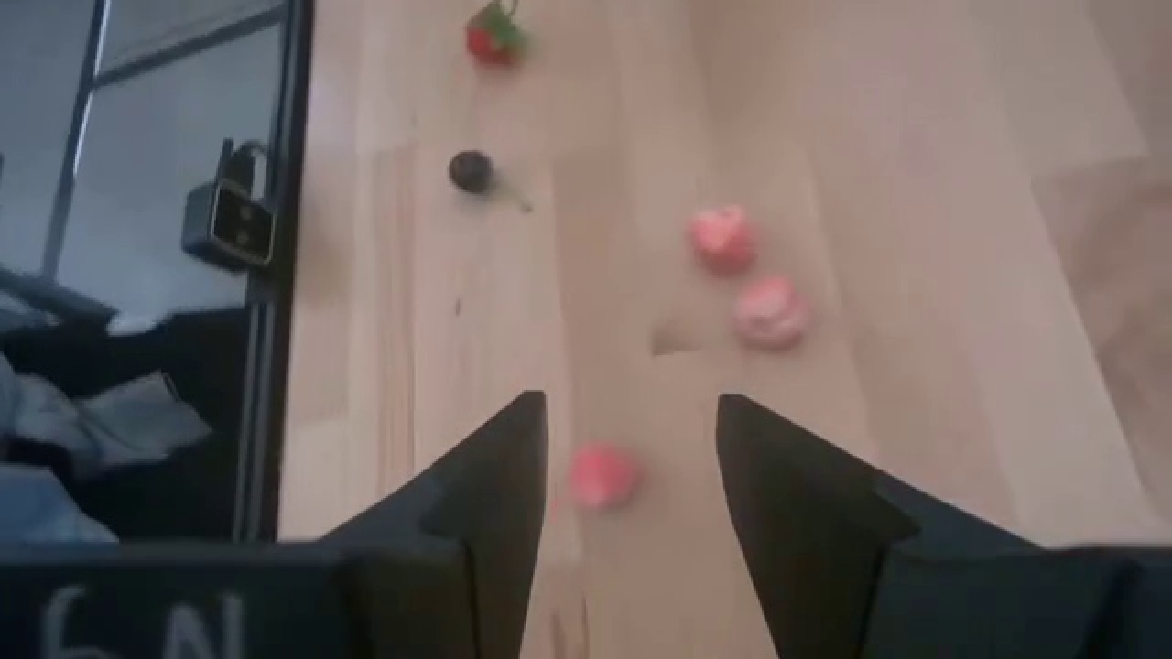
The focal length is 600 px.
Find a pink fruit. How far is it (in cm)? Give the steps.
Pixel: (771, 317)
Endpoints: (735, 313), (808, 313)
Apparent span = 808 - 735 = 73 px
True span ≈ 3.2 cm
Depth = focal length × true span / apparent span = 600 × 3.2 / 73 = 26.3 cm
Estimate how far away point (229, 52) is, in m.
0.482
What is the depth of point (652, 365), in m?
0.302
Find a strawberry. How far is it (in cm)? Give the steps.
Pixel: (495, 37)
Endpoints: (466, 32), (522, 32)
Apparent span = 522 - 466 = 56 px
True span ≈ 3.6 cm
Depth = focal length × true span / apparent span = 600 × 3.6 / 56 = 38.6 cm
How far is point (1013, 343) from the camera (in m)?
0.258
